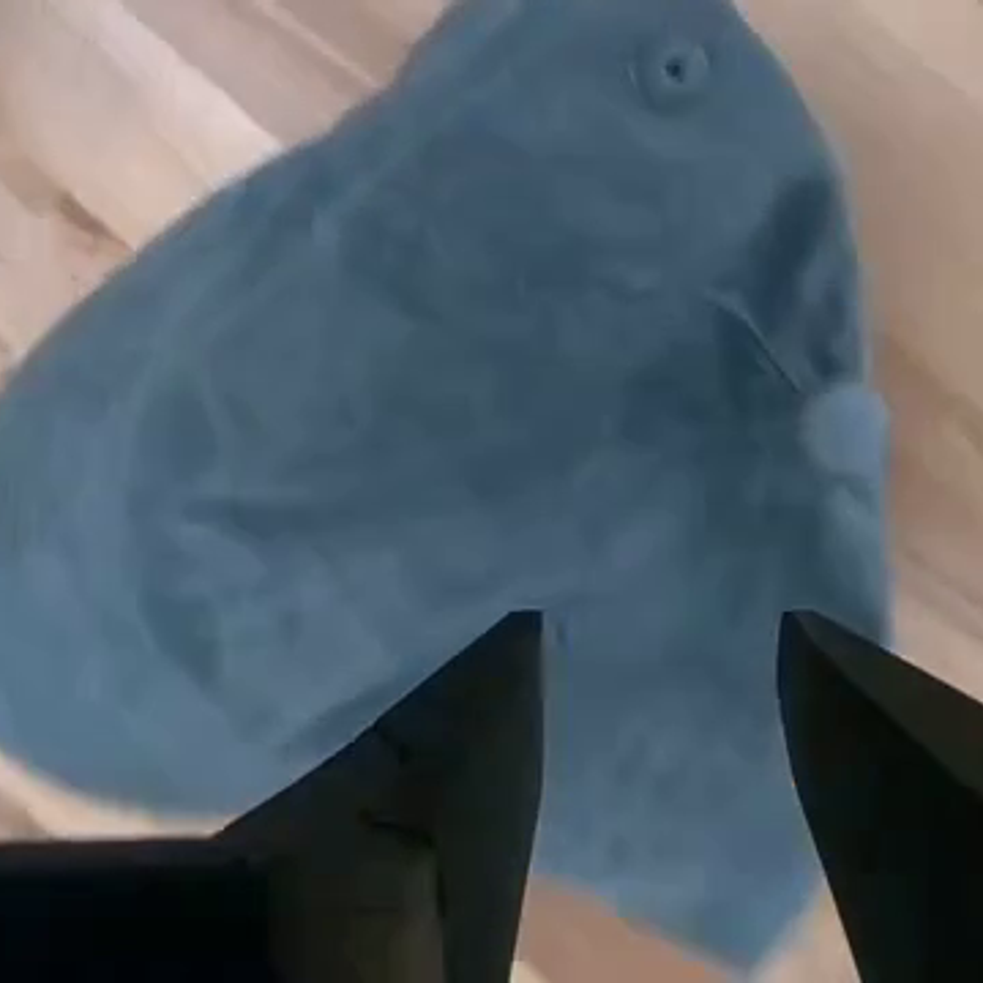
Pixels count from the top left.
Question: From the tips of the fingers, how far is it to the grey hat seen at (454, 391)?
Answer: 88 millimetres

